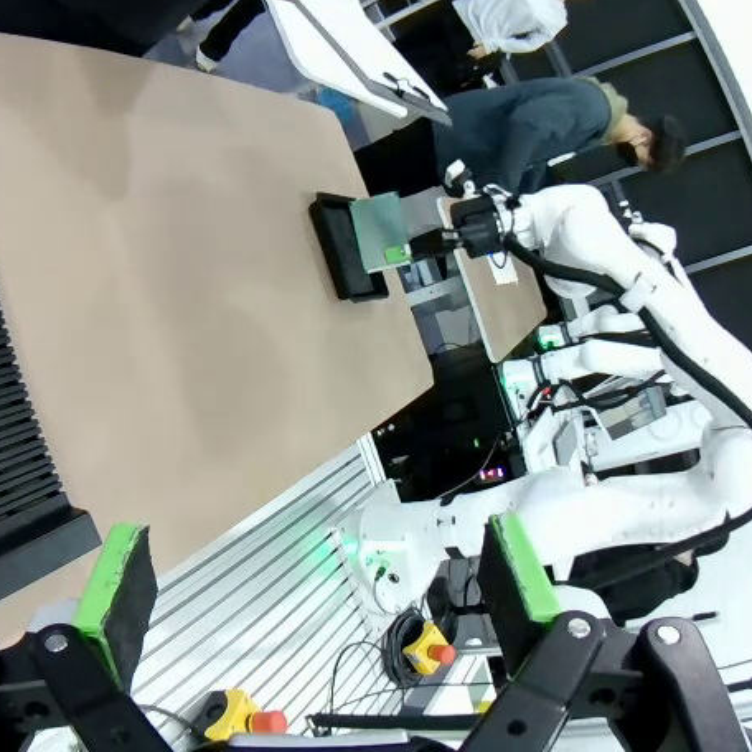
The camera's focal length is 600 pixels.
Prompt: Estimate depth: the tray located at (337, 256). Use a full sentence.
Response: The depth of the tray located at (337, 256) is 0.940m.

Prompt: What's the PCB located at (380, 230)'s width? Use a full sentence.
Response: A gripper closing on the PCB located at (380, 230) needs an opening of about 0.081m.

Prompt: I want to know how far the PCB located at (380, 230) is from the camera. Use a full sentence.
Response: The range from the camera to the PCB located at (380, 230) is 0.960m.

